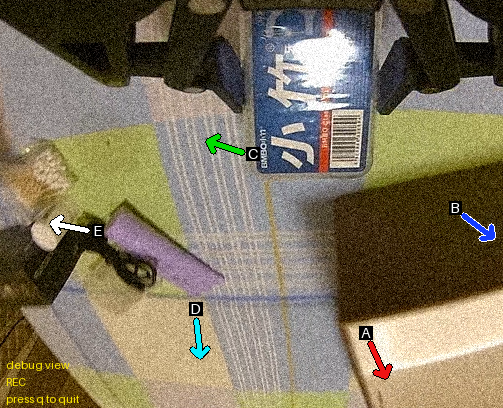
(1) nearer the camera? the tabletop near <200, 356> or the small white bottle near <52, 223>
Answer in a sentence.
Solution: The small white bottle is closer.
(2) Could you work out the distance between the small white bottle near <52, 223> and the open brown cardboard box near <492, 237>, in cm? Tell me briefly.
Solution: Just about 30.9 cm.
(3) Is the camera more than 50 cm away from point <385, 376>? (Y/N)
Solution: N.
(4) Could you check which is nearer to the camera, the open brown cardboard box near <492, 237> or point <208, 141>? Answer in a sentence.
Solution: The nearer one is the open brown cardboard box near <492, 237>.
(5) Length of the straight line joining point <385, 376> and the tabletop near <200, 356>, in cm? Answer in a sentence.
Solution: The distance is about 21.2 cm.
